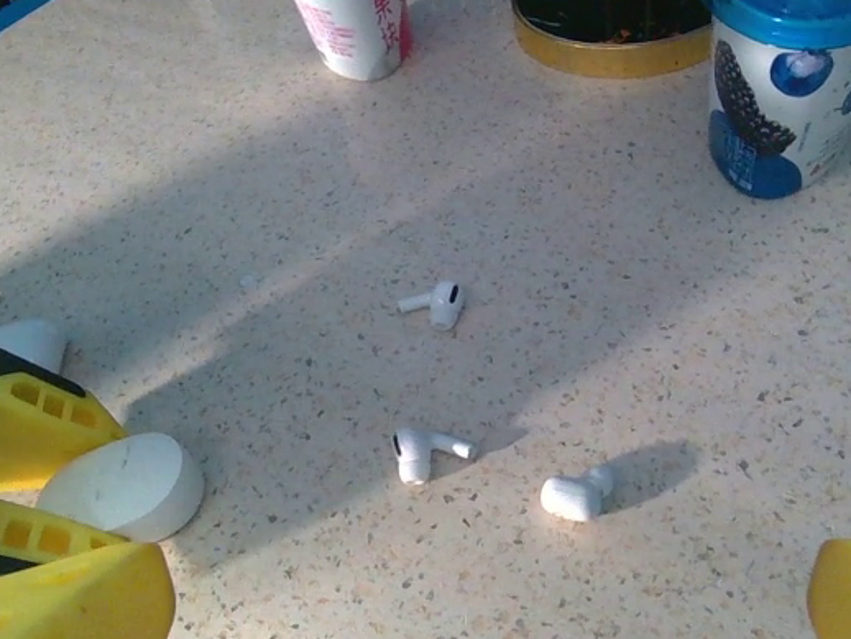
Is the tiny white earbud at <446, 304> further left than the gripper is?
Yes
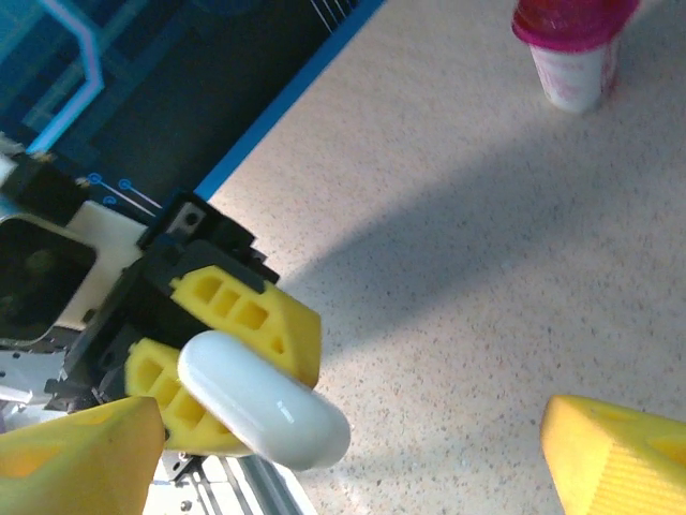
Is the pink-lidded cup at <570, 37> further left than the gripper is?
No
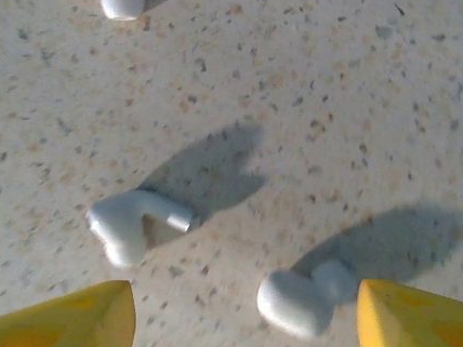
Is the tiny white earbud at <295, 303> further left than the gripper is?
No
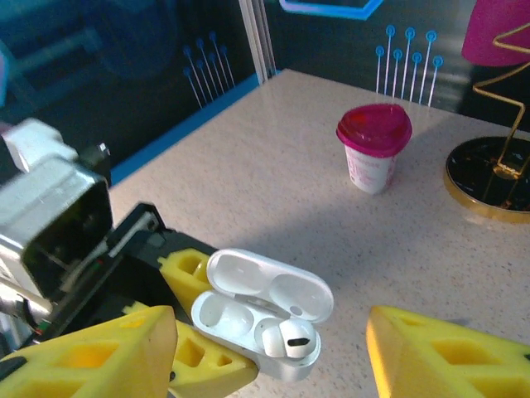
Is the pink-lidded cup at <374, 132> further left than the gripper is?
No
